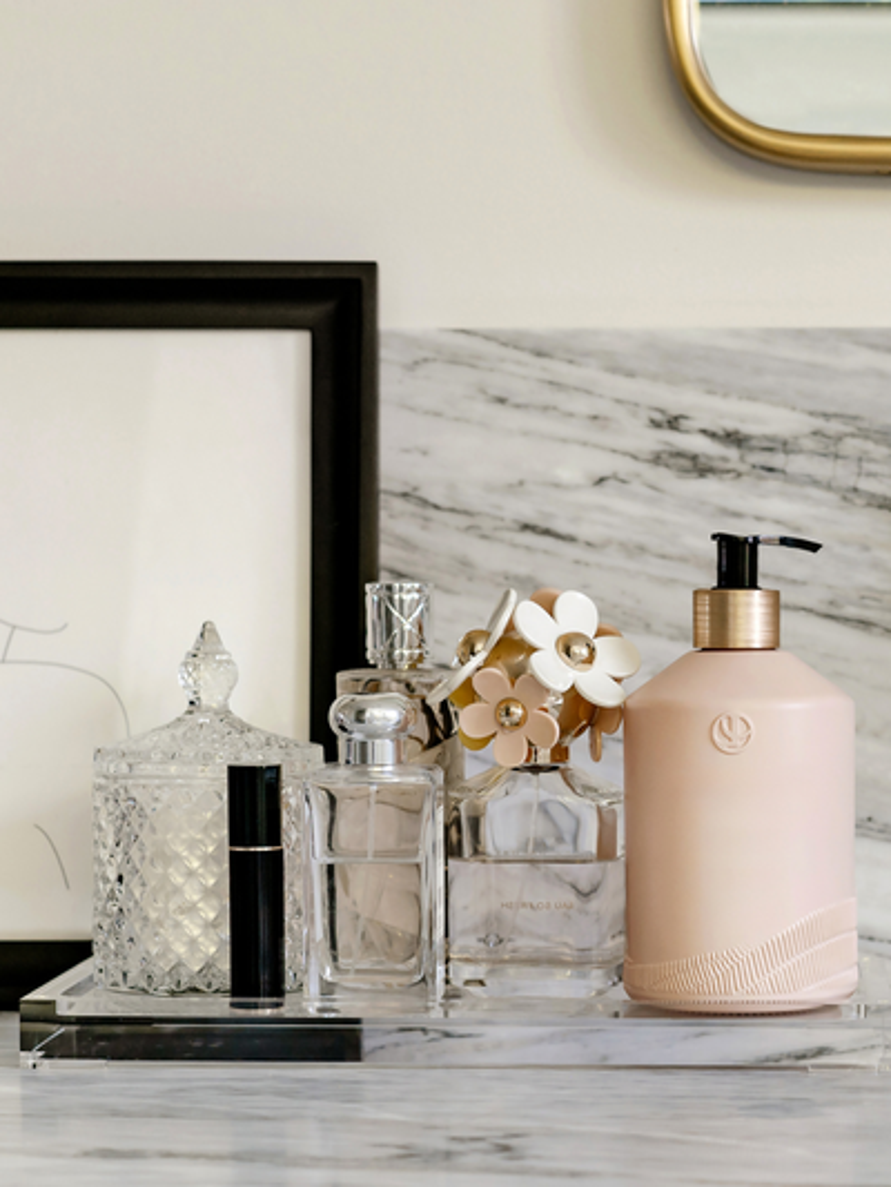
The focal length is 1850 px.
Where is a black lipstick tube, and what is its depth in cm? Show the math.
Pixel: (257, 887)
Endpoints: (255, 767), (259, 1007)
Span in pixels = √((259 − 255)² + (1007 − 767)²) = 240 px
Physical span ≈ 9.3 cm
Depth = focal length × physical span / span in pixels = 1850 × 9.3 / 240 = 71.7 cm
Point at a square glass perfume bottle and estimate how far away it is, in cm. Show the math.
Pixel: (373, 858)
Endpoints: (373, 693), (373, 989)
Span in pixels = 989 − 693 = 296 px
Physical span ≈ 11.4 cm
Depth = focal length × physical span / span in pixels = 1850 × 11.4 / 296 = 71.2 cm
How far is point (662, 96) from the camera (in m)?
0.82
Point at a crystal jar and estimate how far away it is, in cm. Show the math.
Pixel: (183, 838)
Endpoints: (157, 989), (214, 629)
Span in pixels = √((214 − 157)² + (989 − 629)²) = 364 px
Physical span ≈ 14.6 cm
Depth = focal length × physical span / span in pixels = 1850 × 14.6 / 364 = 74.2 cm
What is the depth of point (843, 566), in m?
0.82
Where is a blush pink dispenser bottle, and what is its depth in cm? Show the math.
Pixel: (740, 816)
Endpoints: (740, 540), (740, 1012)
Span in pixels = 1012 − 540 = 472 px
Physical span ≈ 17.6 cm
Depth = focal length × physical span / span in pixels = 1850 × 17.6 / 472 = 69.0 cm
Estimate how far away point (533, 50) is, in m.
0.82
